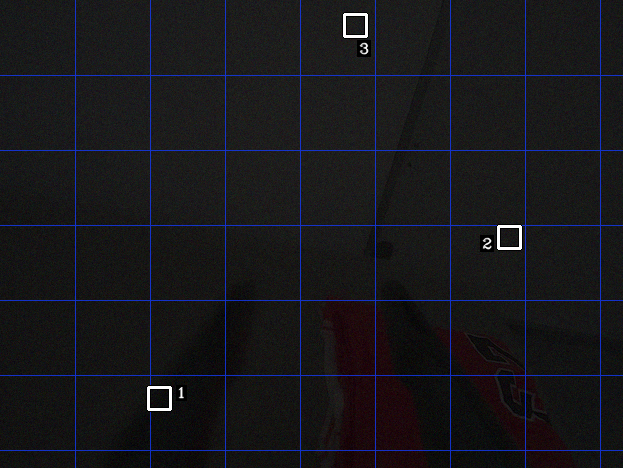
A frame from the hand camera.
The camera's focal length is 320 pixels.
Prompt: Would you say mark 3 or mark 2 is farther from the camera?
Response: Comparing mark 2 and mark 3, the more distant object is mark 2.

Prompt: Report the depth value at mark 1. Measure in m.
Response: Measured from the camera, mark 1 is 0.062 m away.

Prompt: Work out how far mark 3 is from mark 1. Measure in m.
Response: Measured point to point, mark 3 and mark 1 are 0.560 m apart.

